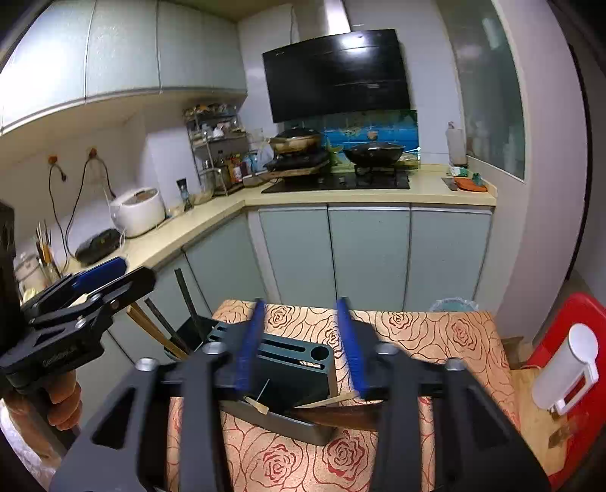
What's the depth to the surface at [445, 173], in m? 1.14
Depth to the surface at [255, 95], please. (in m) 1.40
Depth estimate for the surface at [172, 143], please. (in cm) 111
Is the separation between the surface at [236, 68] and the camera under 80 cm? Nope
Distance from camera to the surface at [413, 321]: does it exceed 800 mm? Nope
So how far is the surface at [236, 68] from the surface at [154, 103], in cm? 69
